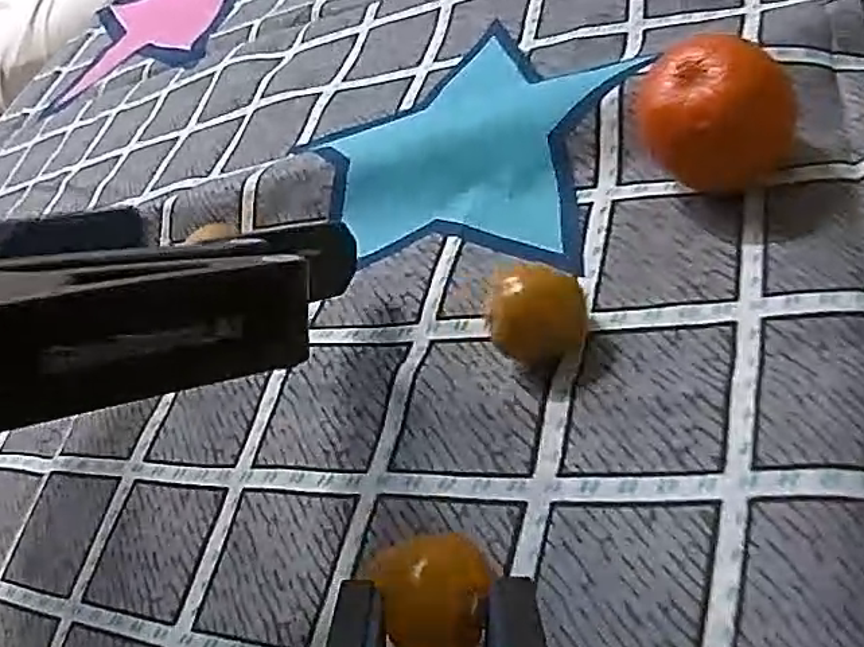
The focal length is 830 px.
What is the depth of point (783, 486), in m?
0.141
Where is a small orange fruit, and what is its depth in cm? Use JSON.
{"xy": [534, 310], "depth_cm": 17.4}
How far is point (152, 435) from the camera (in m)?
0.225
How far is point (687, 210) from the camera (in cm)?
19.1
